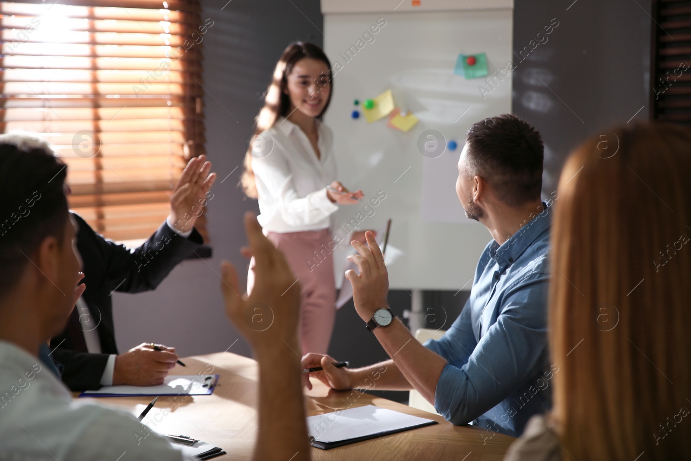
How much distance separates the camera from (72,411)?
0.66m

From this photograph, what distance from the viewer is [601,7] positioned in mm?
2820

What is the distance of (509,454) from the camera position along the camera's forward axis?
0.70 m

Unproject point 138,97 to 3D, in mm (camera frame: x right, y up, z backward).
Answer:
(-1054, 677, -3047)

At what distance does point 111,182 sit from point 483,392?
2.31 metres

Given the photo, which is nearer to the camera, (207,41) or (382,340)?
(382,340)

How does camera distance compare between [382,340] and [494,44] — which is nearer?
[382,340]

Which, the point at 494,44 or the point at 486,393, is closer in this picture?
the point at 486,393

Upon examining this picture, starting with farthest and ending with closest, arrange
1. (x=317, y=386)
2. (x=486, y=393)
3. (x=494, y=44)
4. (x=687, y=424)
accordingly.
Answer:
(x=494, y=44), (x=317, y=386), (x=486, y=393), (x=687, y=424)

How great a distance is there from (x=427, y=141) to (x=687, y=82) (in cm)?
116

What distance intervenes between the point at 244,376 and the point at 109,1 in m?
2.16

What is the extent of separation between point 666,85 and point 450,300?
152cm

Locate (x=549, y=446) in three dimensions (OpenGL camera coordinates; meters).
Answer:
(0.23, -0.25, -0.68)

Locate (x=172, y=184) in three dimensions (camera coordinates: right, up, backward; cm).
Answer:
(-92, 24, -316)

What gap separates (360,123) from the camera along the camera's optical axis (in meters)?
2.97

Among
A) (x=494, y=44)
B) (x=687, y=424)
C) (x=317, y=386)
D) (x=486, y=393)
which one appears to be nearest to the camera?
(x=687, y=424)

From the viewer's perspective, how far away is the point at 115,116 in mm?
2992

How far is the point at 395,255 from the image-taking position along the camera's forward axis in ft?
9.84

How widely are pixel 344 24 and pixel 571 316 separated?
8.16ft

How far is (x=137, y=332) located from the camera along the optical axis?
307 centimetres

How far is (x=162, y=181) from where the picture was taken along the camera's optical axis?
3139mm

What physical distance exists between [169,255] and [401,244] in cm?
123

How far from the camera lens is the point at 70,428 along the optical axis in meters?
0.65
